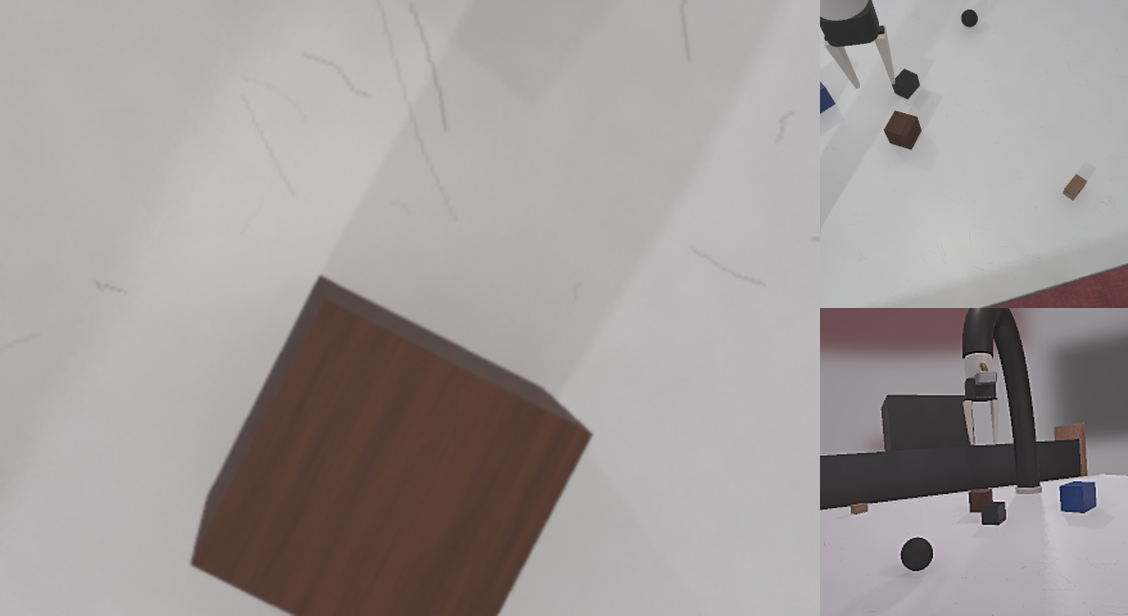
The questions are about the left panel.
The surface at column 773, row 322 or the block @ column 388, row 486: which one is farther away from the camera?
surface at column 773, row 322
Find the distance between the surface at column 495, row 269 and the camera. (in centimeters) No need to be exact. Leave out the unit.
31
dist the block @ column 388, row 486 to the surface at column 633, row 351 (centimeters)? No need to be exact. Leave out the unit.
8
The surface at column 557, row 199 is how far from the camera (centimeters)? No need to be exact. Leave out the unit.
31
Can you tell me which is farther away, the surface at column 633, row 351 or the surface at column 273, row 438?
surface at column 633, row 351
